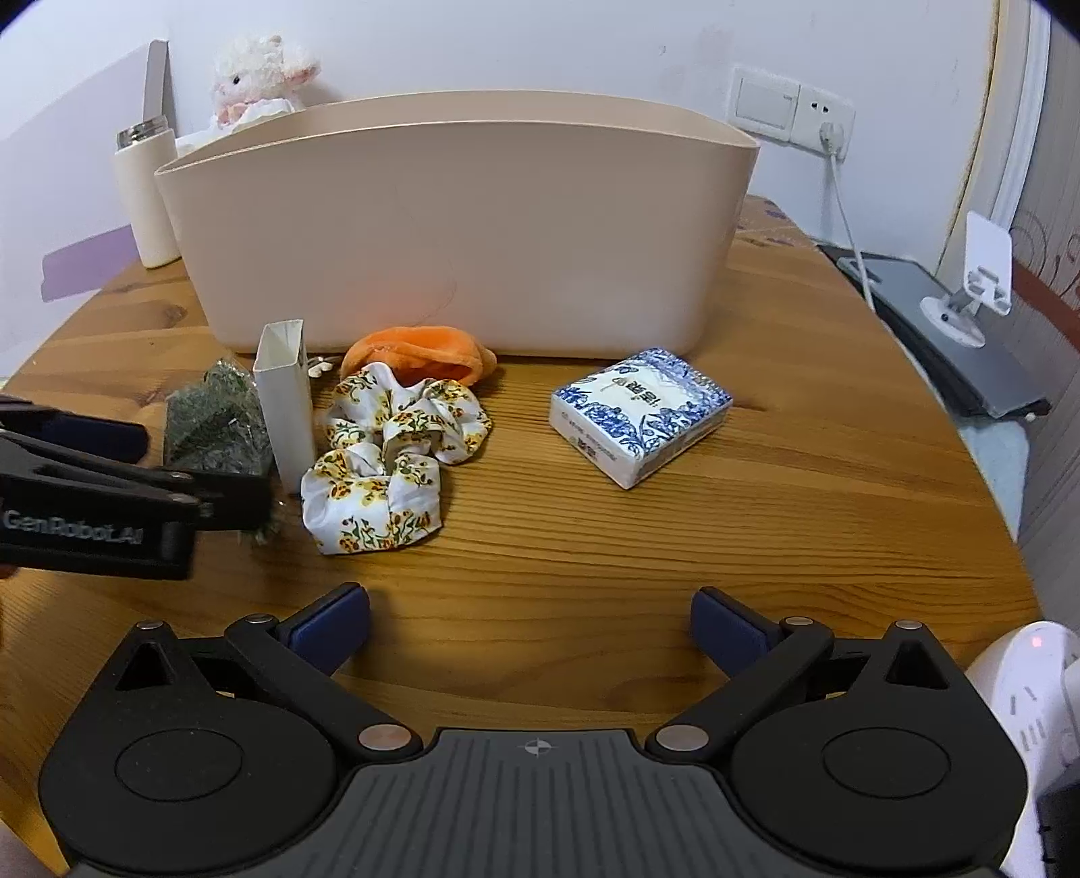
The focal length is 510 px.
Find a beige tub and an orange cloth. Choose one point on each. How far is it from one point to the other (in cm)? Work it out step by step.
Beige tub: at (459, 229), depth ≈ 18.2 cm
Orange cloth: at (419, 352), depth ≈ 19.7 cm
Offset across the image ≈ 5.1 cm
Depth offset = 19.7 - 18.2 = 1.5 cm
Total distance = √(offset across the image² + depth offset²) = √(5.1² + 1.5²) = 5.3 cm
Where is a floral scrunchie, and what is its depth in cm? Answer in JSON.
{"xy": [391, 452], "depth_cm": 17.3}
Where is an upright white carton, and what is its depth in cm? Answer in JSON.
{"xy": [287, 399], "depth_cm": 15.2}
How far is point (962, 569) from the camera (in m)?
0.164
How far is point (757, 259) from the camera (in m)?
0.371
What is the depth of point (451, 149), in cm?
15.5
